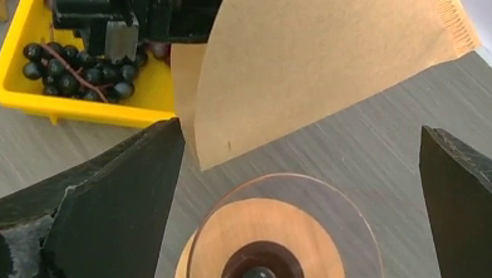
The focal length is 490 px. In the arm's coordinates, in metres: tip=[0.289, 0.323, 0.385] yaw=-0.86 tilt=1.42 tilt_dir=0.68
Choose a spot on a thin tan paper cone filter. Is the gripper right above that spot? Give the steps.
Thin tan paper cone filter: pixel (339, 8)
Going straight down, the gripper lands at: (219, 266)
Error right in the image ≈ 0.003 m
Error up in the image ≈ 0.023 m
Image right, in the arm's axes = (cos(yaw), sin(yaw)) = (cos(-0.86), sin(-0.86)) = (0.652, -0.758)
Image up, in the arm's axes = (-sin(yaw), cos(yaw)) = (0.758, 0.652)
Move = error right · image right + error up · image up = 0.003 · (0.652, -0.758) + 0.023 · (0.758, 0.652) = (0.019, 0.013) m
Goal = tip + move = (0.289, 0.323) + (0.019, 0.013) = (0.308, 0.336) m
Length of the move = √(0.019² + 0.013²) = 0.023 m
Lined up (within 0.02 m)? 0.023 ≥ 0.02, so no
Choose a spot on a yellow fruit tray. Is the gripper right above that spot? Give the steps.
Yellow fruit tray: pixel (26, 91)
Going straight down, the gripper lands at: (219, 266)
Error right in the image ≈ -0.186 m
Error up in the image ≈ 0.161 m
Image right, in the arm's axes = (cos(yaw), sin(yaw)) = (cos(-0.86), sin(-0.86)) = (0.652, -0.758)
Image up, in the arm's axes = (-sin(yaw), cos(yaw)) = (0.758, 0.652)
Move = error right · image right + error up · image up = -0.186 · (0.652, -0.758) + 0.161 · (0.758, 0.652) = (0.001, 0.246) m
Goal = tip + move = (0.289, 0.323) + (0.001, 0.246) = (0.290, 0.569) m
Length of the move = √(0.001² + 0.246²) = 0.246 m
Lined up (within 0.02 m)? 0.246 ≥ 0.02, so no
